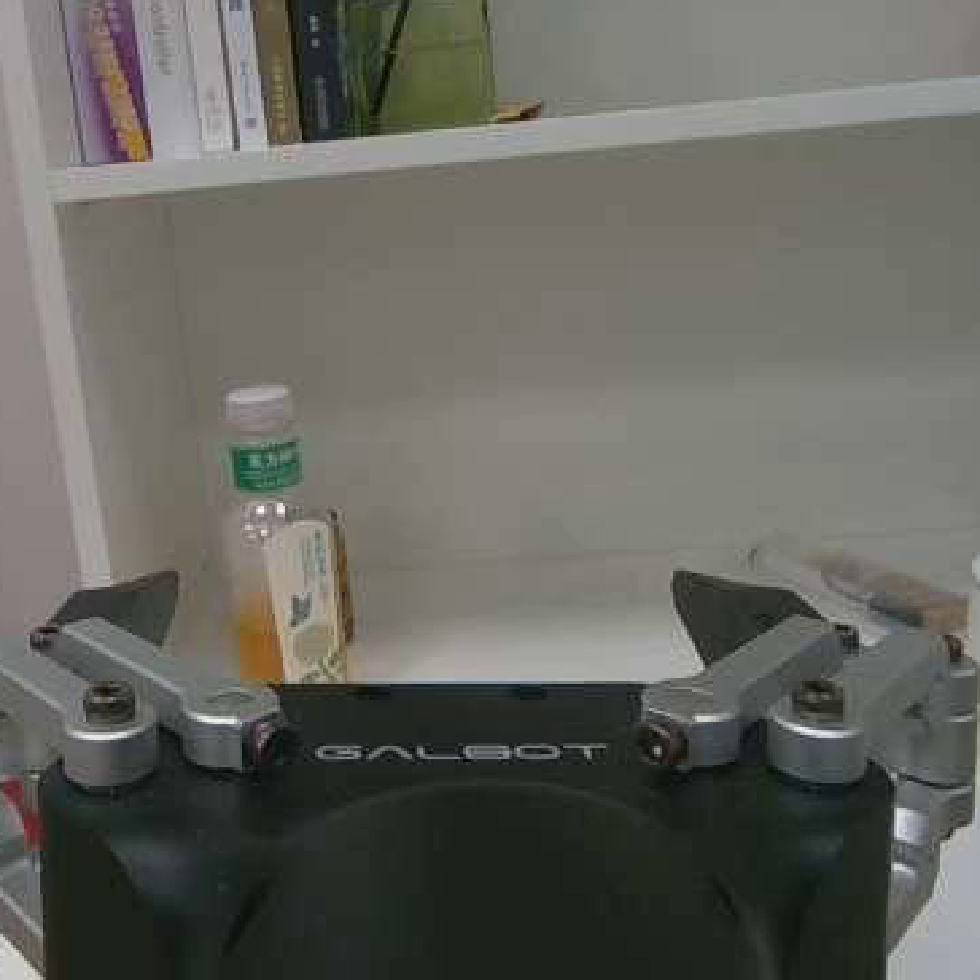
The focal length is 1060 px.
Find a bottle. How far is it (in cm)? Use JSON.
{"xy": [281, 561], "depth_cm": 62.6}
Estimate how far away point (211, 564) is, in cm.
86.6
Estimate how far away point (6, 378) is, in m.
0.873
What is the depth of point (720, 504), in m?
0.846
